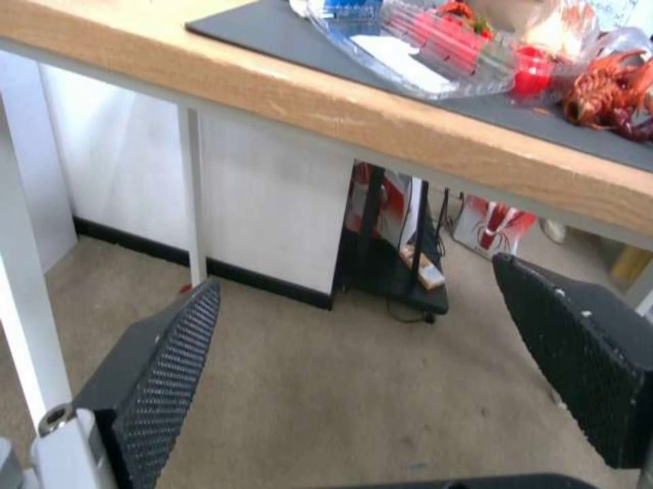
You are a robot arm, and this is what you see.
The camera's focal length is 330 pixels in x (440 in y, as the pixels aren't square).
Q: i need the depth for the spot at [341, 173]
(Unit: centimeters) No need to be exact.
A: Looks like 92 centimeters.
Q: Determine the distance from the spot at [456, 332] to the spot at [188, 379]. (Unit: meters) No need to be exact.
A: It comes to 1.21 meters.
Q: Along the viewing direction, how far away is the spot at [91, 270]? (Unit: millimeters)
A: About 1029 millimeters from the camera.
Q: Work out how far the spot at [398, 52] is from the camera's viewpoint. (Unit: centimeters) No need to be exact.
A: About 29 centimeters.
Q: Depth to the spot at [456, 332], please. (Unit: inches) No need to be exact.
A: 47 inches.
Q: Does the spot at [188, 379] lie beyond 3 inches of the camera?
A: yes
